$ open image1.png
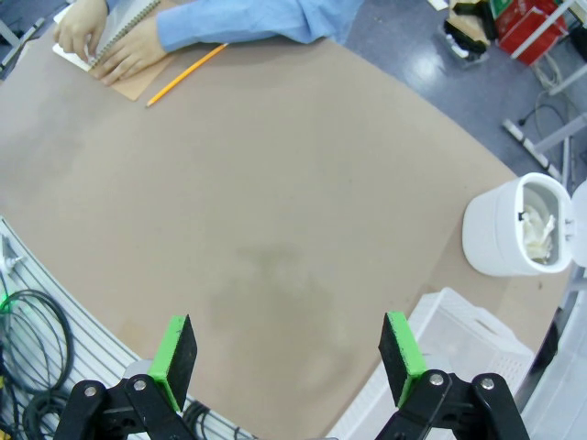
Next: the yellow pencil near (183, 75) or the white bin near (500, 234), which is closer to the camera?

the white bin

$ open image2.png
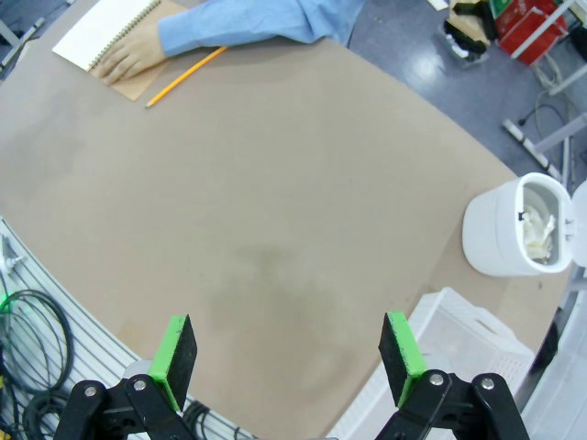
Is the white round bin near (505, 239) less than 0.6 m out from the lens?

yes

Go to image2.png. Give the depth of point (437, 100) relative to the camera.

1.509 m

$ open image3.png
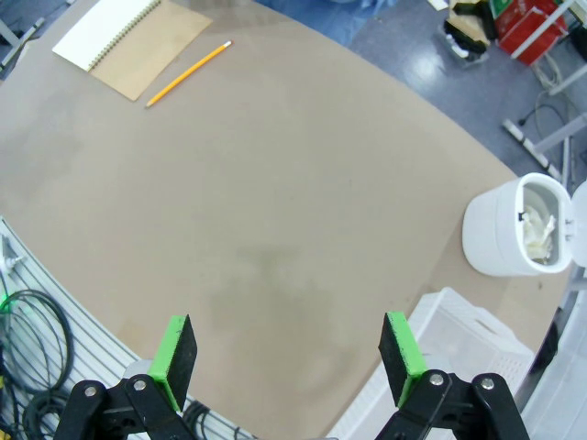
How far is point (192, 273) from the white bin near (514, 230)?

0.430 m

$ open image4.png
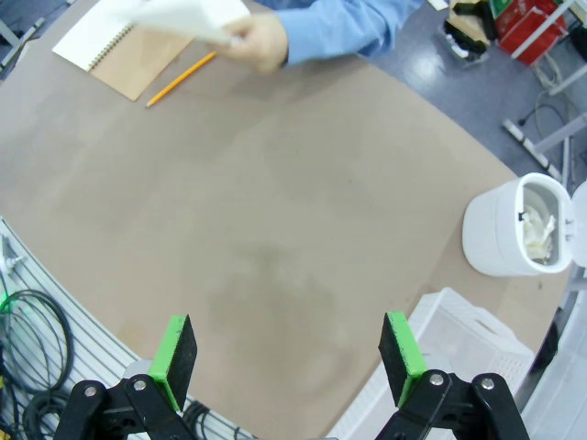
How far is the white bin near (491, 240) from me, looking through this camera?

0.398 m

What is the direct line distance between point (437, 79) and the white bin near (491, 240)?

1.472 m

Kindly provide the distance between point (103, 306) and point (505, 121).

1.906 m

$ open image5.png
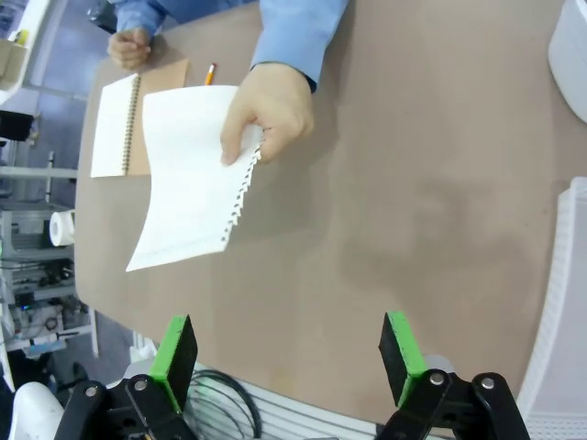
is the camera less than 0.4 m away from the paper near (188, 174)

yes

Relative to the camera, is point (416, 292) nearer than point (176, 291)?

yes

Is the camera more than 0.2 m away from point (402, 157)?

yes

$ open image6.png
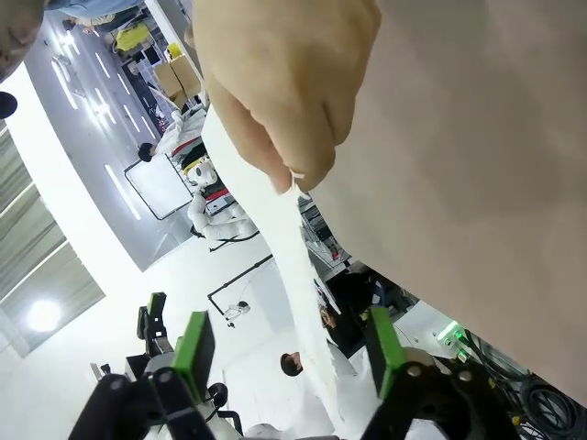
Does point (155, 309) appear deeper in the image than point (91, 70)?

no

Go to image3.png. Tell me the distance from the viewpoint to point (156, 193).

0.461 m

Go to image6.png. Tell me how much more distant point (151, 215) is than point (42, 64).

1.784 m

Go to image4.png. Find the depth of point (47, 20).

1.500 m

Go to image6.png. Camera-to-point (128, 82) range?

5.747 m

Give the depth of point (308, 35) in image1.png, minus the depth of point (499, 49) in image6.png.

0.340 m

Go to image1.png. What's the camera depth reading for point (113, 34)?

0.493 m

